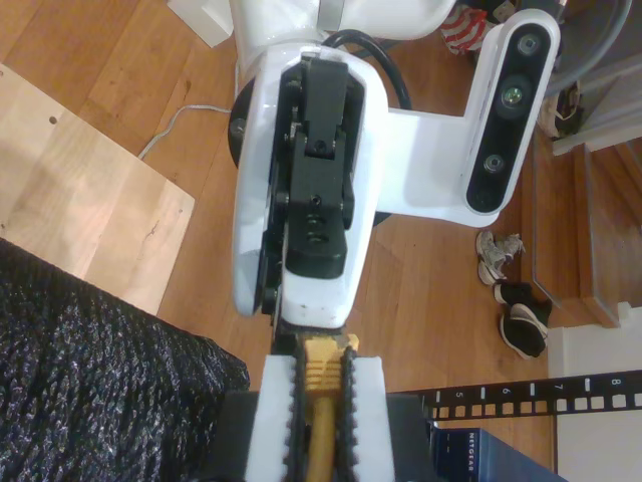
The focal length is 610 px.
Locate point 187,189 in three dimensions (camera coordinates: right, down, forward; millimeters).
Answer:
(-407, -143, 1762)

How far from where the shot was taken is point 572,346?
3.523m

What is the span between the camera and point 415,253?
2.639 m

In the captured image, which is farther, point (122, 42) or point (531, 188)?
point (531, 188)

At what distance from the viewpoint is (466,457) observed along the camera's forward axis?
1.662ft

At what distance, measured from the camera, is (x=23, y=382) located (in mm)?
445

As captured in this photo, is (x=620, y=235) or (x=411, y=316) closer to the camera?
(x=411, y=316)

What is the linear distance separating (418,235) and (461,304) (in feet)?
1.397

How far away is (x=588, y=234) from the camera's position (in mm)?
3491

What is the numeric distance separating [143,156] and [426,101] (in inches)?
64.80

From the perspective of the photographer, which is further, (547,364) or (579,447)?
(547,364)

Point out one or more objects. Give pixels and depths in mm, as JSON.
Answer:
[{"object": "rail", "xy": [533, 398], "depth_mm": 504}]

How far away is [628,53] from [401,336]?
2492 millimetres

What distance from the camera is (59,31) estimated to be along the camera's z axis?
5.127ft

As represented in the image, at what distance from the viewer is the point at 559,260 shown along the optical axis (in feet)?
11.175

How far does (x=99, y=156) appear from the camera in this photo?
0.652 m

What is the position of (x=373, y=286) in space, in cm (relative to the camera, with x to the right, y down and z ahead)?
(17.4, 18.4, 234.3)

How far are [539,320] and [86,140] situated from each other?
296.2cm
